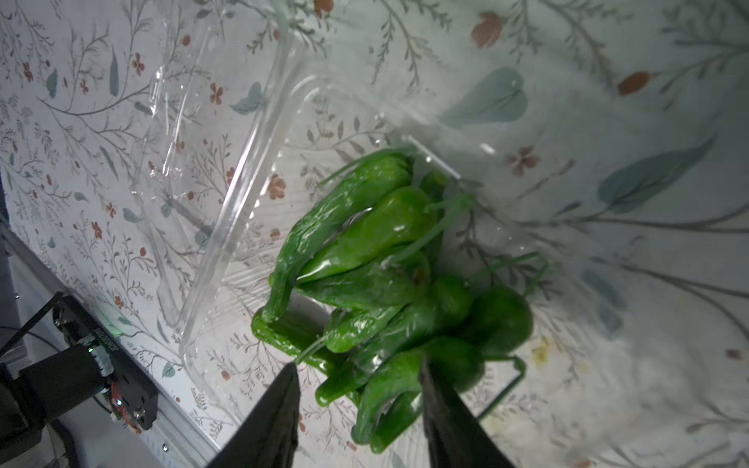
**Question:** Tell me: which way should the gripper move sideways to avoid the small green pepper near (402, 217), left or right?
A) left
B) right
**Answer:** A) left

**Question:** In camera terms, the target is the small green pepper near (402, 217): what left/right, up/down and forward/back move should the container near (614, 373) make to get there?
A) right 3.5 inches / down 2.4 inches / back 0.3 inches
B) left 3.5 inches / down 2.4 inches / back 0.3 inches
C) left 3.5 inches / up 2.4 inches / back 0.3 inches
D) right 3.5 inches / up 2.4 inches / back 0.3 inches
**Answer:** C) left 3.5 inches / up 2.4 inches / back 0.3 inches

